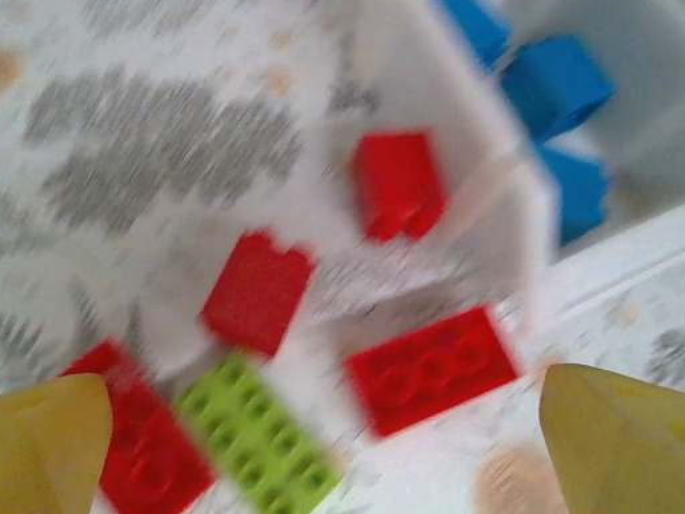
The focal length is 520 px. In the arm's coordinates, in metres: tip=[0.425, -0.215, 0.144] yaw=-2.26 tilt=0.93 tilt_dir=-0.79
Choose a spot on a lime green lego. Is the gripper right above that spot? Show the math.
Lime green lego: at (276, 464)
Going straight down, the gripper lands at: (284, 433)
Error right in the image ≈ -0.002 m
Error up in the image ≈ -0.010 m
Image right, in the arm's axes = (cos(yaw), sin(yaw)) = (cos(-2.26), sin(-2.26)) = (-0.636, -0.772)
Image up, in the arm's axes = (-sin(yaw), cos(yaw)) = (0.772, -0.636)
Move = error right × image right + error up × image up = -0.002 × (-0.636, -0.772) + (-0.010) × (0.772, -0.636) = (-0.006, 0.008) m
New position = tip + move = (0.425, -0.215) + (-0.006, 0.008) = (0.419, -0.207) m
Length of the move = √((-0.006)² + 0.008²) = 0.010 m
Lined up (within 0.02 m)? 0.010 < 0.02, so yes
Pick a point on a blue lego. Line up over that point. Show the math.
Blue lego: at (555, 84)
Going straight down, the gripper lands at: (284, 433)
Error right in the image ≈ 0.124 m
Error up in the image ≈ 0.151 m
Image right, in the arm's axes = (cos(yaw), sin(yaw)) = (cos(-2.26), sin(-2.26)) = (-0.636, -0.772)
Image up, in the arm's axes = (-sin(yaw), cos(yaw)) = (0.772, -0.636)
Move = error right × image right + error up × image up = 0.124 × (-0.636, -0.772) + 0.151 × (0.772, -0.636) = (0.038, -0.192) m
New position = tip + move = (0.425, -0.215) + (0.038, -0.192) = (0.463, -0.407) m
Length of the move = √(0.038² + (-0.192)²) = 0.196 m
Lined up before the move (within 0.02 m)? 0.196 ≥ 0.02, so no
